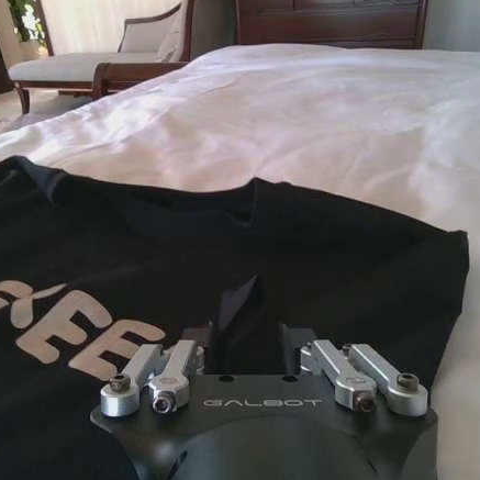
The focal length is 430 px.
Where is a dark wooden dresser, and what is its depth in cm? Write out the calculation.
Pixel: (349, 10)
Opposite edges: (237, 10), (425, 10)
Size in the image = 425 - 237 = 188 px
Physical size ~ 110.8 cm
Depth = focal length * physical size / size in the image = 430 * 110.8 / 188 = 253.4 cm
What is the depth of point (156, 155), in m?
0.53
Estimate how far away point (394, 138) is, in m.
0.51
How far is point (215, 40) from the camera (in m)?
2.93
